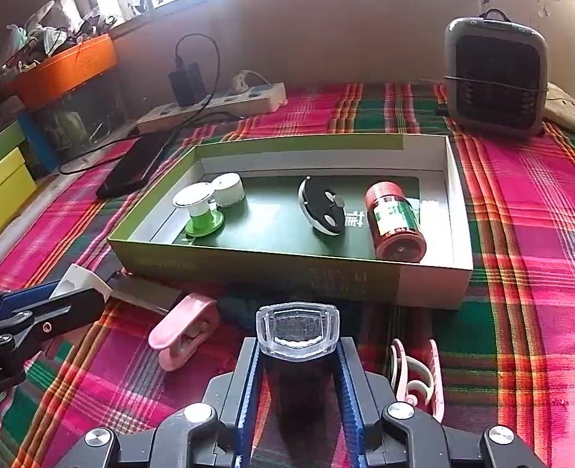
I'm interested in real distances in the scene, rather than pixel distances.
### How far is pixel 347,65 located from pixel 80,46?
Roughly 49.1cm.

### What's the distance from my viewpoint to pixel 246,70?
Roughly 55.4cm.

### Tell me if pixel 454,209 is nearer to the camera than 30cm. Yes or no?
Yes.

